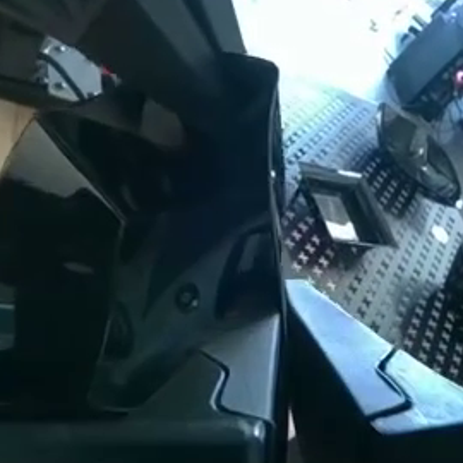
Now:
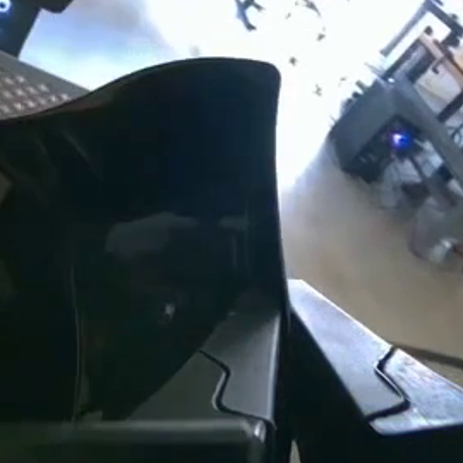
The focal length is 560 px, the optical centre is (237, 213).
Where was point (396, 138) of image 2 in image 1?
[460, 75]
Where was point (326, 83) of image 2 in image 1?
[381, 17]
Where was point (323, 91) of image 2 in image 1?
[378, 26]
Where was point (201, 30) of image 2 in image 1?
out of view
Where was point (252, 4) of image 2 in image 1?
out of view
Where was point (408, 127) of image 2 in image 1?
out of view
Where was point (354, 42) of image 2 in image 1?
out of view
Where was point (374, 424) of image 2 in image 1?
on the gripper
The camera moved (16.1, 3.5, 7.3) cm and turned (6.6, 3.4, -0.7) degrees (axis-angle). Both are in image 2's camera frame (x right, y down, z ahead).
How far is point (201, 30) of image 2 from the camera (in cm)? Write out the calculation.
Same point in image 1: out of view, so can't triangulate
Depth ≈ 376.3 cm
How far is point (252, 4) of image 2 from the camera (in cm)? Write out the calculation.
Same point in image 1: out of view, so can't triangulate
Depth ≈ 461.4 cm
